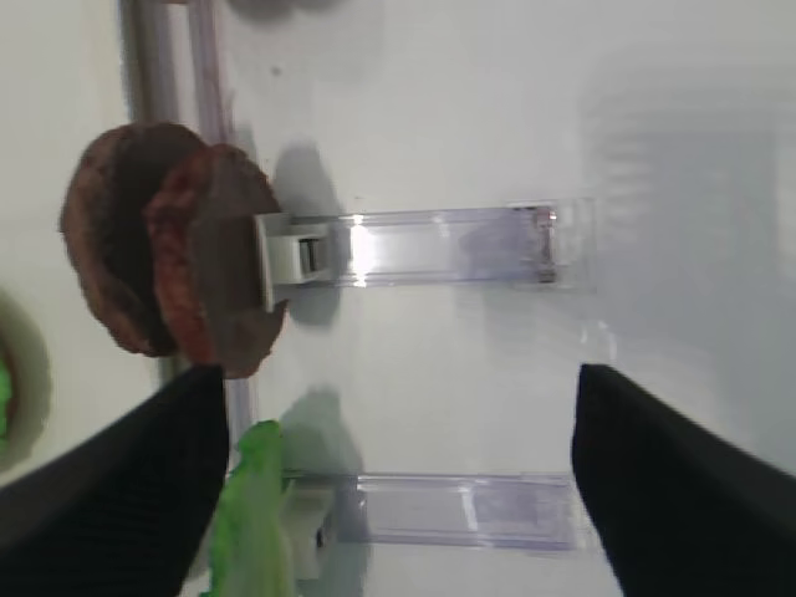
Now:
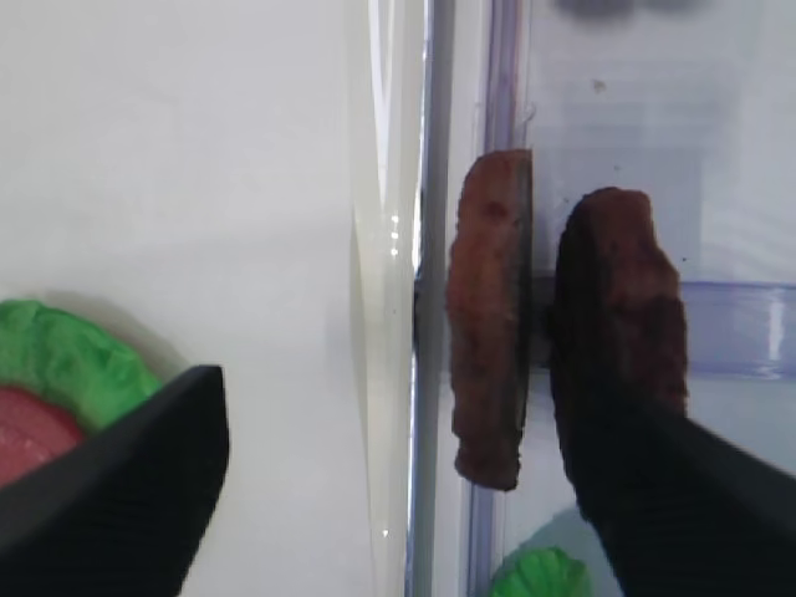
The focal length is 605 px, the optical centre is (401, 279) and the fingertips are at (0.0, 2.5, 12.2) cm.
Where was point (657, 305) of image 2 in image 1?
[165, 211]
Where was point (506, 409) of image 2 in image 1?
[102, 289]
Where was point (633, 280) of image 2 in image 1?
[164, 197]
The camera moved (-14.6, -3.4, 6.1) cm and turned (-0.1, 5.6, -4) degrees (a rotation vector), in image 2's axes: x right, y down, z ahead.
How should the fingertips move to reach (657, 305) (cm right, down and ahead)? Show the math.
Same point in image 1: (165, 211)
Lens distortion: small
Without the rotation = (165, 211) rotated by (0.1, -5.6, 4) degrees = (100, 188)
Shift in x = 100 - 657 = -557 px
Pixels from centre = 100 - 401 = -301 px
Depth = (focal length × move right - pixels from centre × move ahead) / shift = (605 × (-14.6) - (-301) × 6.1) / (-557) = (-8833 - (-1836.1)) / (-557) = -6996.9 / (-557) = 12.6 cm
Right of the camera = (x - centre x) × depth / focal length = (657 - 401) × 12.6 / 605 = 5.3 cm
Down from the camera = (y - centre y) × depth / focal length = (305 - 279) × 12.6 / 605 = 0.5 cm
Offset = (right, down, depth) - fingertips = (5.3, 0.5, 12.6) - (0.0, 2.5, 12.2) = (5.3, -2.0, 0.4) cm
If I closed now, would that point be between the fingertips? no
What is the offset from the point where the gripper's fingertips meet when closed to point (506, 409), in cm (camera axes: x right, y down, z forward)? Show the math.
Same point in image 1: (102, 289)
Lens distortion: small
Without the rotation = (102, 289) rotated by (0.1, -5.6, 4) degrees = (25, 264)
Shift in x = 25 - 506 = -481 px
Pixels from centre = 25 - 401 = -376 px
Depth = (focal length × move right - pixels from centre × move ahead) / shift = (605 × (-14.6) - (-376) × 6.1) / (-481) = (-8833 - (-2293.6)) / (-481) = -6539.4 / (-481) = 13.6 cm
Right of the camera = (x - centre x) × depth / focal length = (506 - 401) × 13.6 / 605 = 2.4 cm
Down from the camera = (y - centre y) × depth / focal length = (409 - 279) × 13.6 / 605 = 2.9 cm
Offset = (right, down, depth) - fingertips = (2.4, 2.9, 13.6) - (0.0, 2.5, 12.2) = (2.4, 0.4, 1.4) cm
If I closed now, would that point be between the fingertips? maybe
